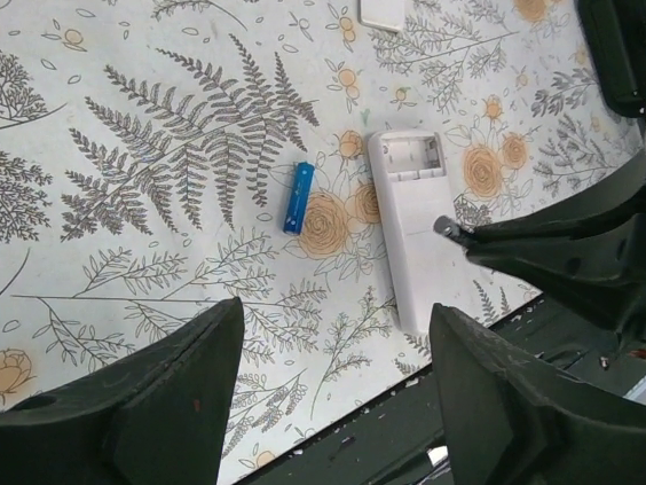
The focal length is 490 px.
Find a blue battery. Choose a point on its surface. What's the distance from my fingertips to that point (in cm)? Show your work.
Where the fingertips would meet: pixel (337, 317), depth ≈ 14.9 cm
Blue battery: pixel (304, 170), depth ≈ 28.7 cm
Ahead = object depth − fingertip depth = 28.7 − 14.9 = 13.8 cm
Right of the fingertips ≈ -2.1 cm
Down from the fingertips ≈ -6.8 cm
Straight-line distance = √(ahead² + right² + down²) = √(13.8² + (-2.1)² + (-6.8)²) = 15.5 cm
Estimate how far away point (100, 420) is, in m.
0.063
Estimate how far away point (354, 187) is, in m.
0.314
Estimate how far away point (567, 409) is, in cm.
7.1
